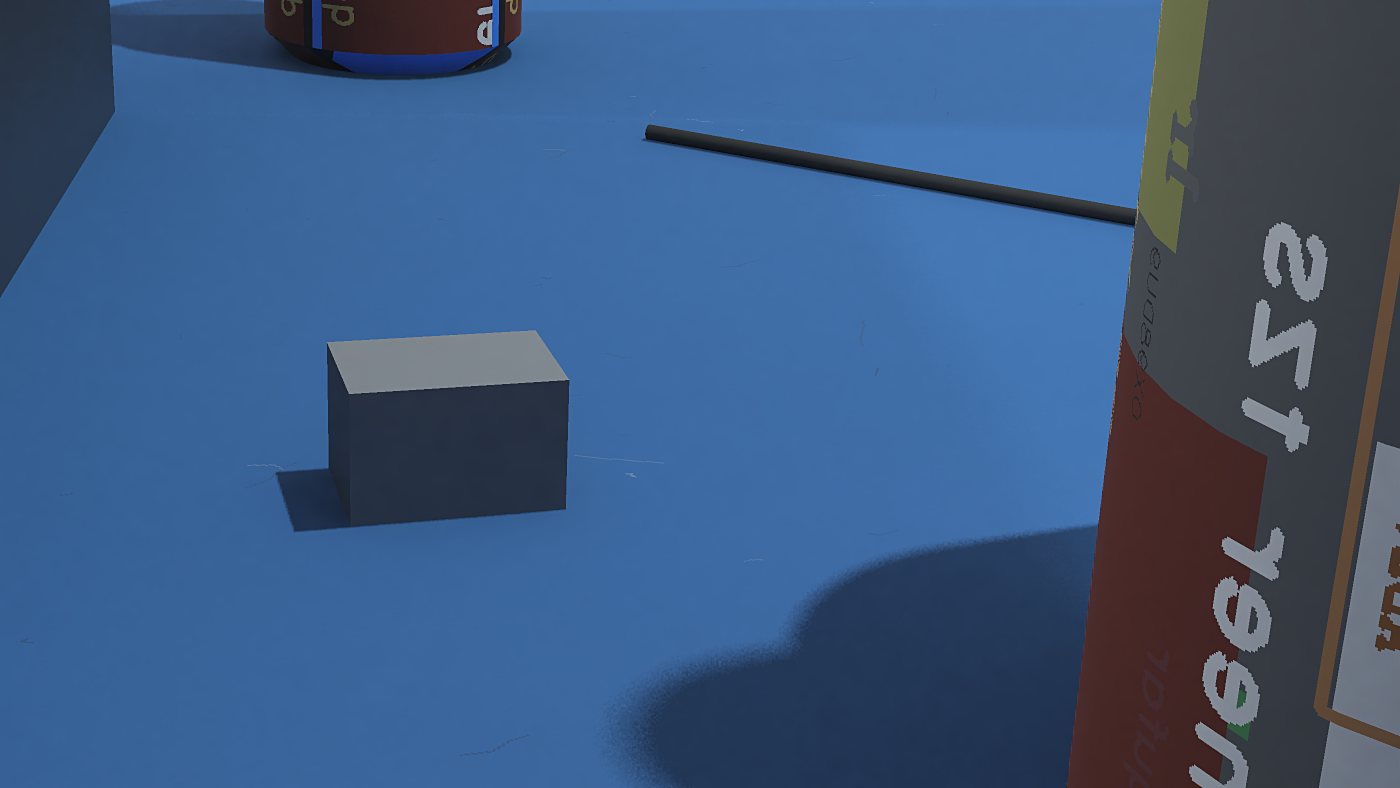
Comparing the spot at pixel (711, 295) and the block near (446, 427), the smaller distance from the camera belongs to the block near (446, 427).
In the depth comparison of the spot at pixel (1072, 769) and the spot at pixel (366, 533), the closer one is the spot at pixel (1072, 769).
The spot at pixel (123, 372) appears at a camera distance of 33 cm.
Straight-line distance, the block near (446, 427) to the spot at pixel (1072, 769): 11 cm.
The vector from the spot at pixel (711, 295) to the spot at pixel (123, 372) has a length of 10 cm.
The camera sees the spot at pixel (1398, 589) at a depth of 16 cm.
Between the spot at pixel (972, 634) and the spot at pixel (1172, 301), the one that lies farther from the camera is the spot at pixel (972, 634).
